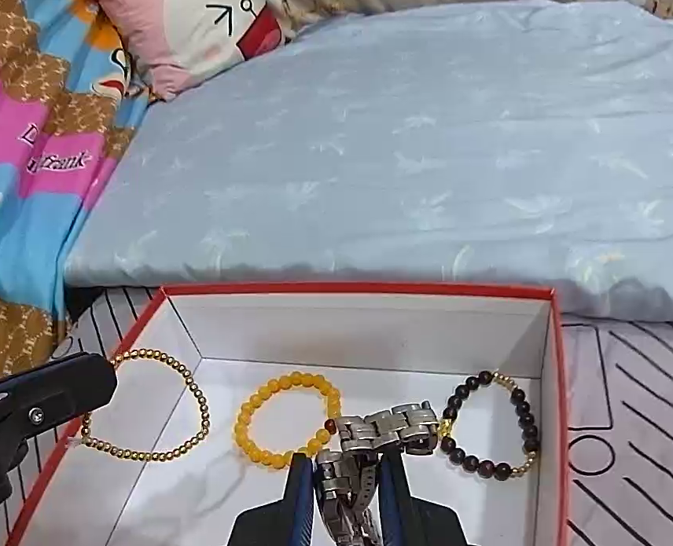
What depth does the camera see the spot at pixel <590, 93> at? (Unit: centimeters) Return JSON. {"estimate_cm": 49.2}
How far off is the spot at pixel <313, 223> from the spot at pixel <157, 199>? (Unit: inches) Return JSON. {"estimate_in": 7.6}
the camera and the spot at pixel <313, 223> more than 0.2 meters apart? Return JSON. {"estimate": true}
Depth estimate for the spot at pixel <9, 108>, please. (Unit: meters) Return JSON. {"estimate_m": 0.530}
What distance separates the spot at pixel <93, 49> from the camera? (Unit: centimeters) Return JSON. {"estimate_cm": 71.2}
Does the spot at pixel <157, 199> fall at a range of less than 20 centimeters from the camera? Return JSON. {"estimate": false}
